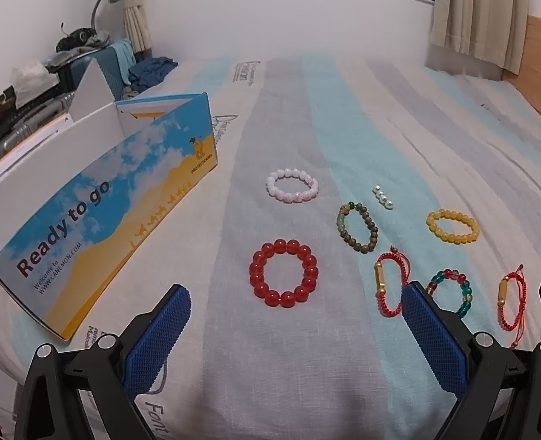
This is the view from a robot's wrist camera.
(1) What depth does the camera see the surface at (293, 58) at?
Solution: The depth is 102.7 centimetres.
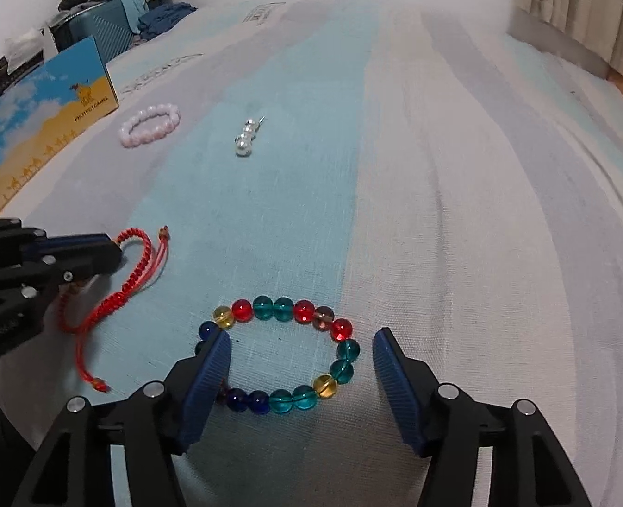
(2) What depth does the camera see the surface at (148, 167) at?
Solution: The depth is 19.0 centimetres.
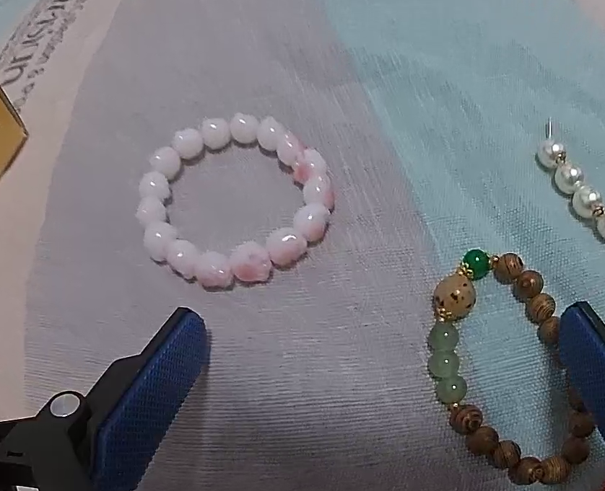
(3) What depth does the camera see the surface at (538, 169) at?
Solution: The depth is 14.0 centimetres.
